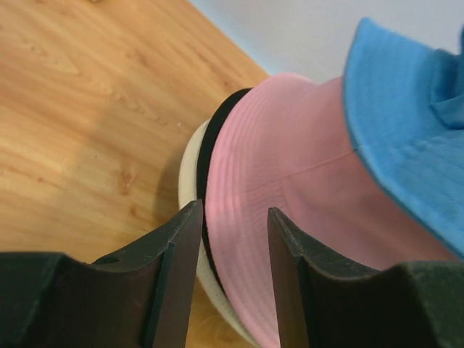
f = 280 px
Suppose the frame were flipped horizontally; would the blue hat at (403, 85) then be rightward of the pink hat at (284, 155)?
no
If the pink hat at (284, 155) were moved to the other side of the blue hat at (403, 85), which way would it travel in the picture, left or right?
right
